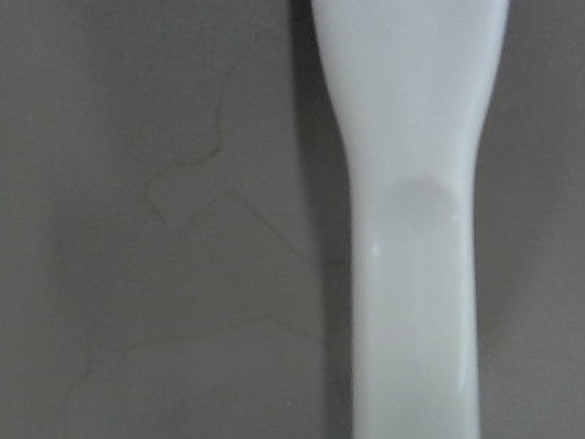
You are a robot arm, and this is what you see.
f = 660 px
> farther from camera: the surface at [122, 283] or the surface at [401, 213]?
the surface at [122, 283]
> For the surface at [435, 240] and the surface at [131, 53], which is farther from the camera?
the surface at [131, 53]
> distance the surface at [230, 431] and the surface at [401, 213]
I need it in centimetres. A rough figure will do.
10 cm
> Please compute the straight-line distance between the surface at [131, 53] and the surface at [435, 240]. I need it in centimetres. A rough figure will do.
10 cm
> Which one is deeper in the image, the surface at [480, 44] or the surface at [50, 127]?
the surface at [50, 127]
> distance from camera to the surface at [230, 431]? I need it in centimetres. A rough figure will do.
20 cm
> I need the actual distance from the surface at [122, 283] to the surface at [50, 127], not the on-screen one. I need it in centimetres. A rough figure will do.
5 cm
